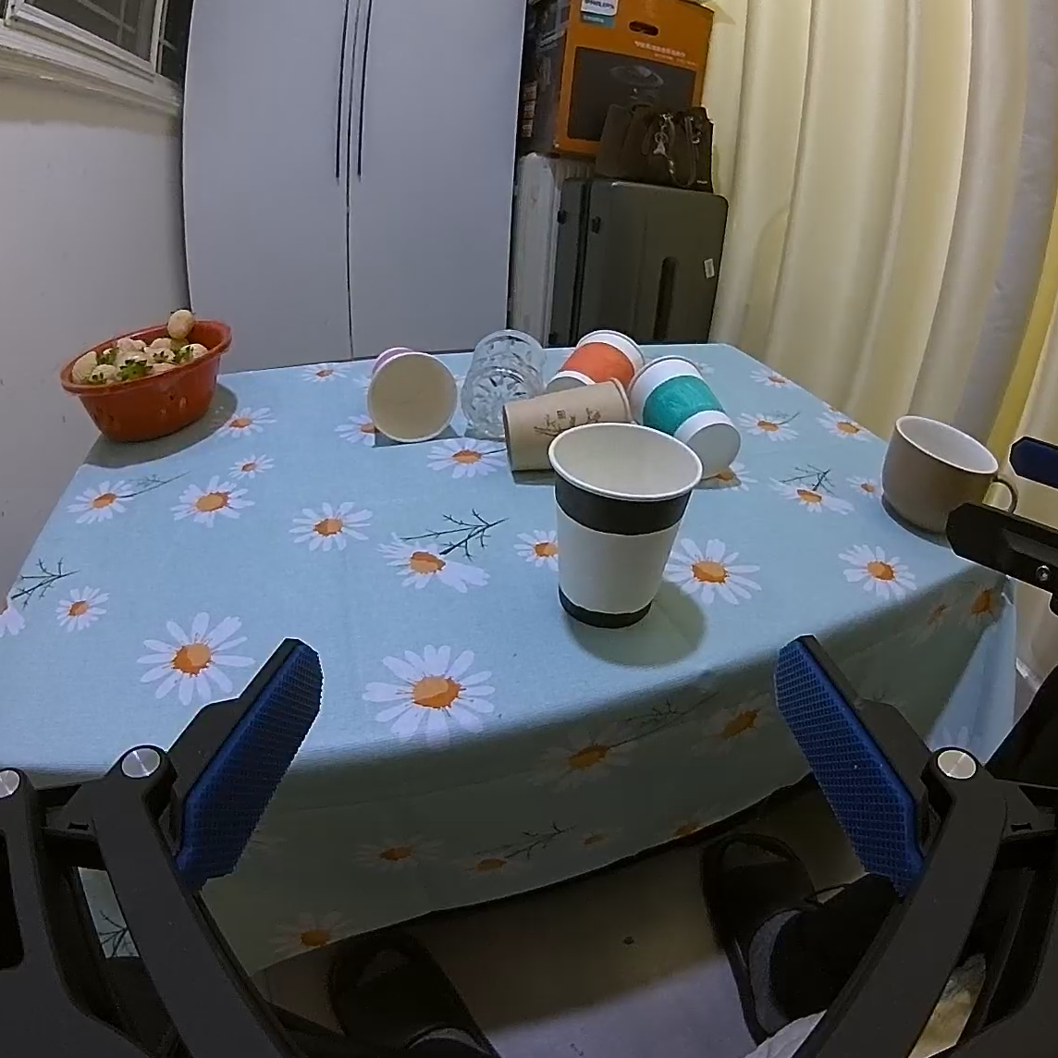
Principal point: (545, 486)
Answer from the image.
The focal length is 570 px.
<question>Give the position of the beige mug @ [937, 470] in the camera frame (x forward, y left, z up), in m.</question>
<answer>(0.366, -0.295, 0.012)</answer>
